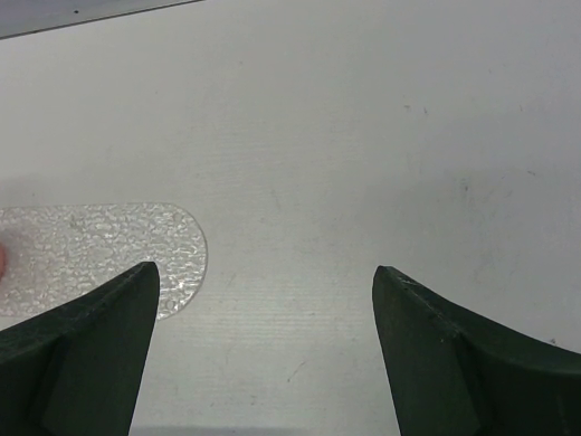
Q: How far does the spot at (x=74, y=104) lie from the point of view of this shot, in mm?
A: around 499 mm
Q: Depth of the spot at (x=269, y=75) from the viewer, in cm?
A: around 45 cm
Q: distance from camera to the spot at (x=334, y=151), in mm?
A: around 416 mm
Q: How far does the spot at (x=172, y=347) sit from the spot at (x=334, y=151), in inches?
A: around 9 in
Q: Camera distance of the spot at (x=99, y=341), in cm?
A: around 10 cm
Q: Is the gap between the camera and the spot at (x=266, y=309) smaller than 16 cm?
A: no
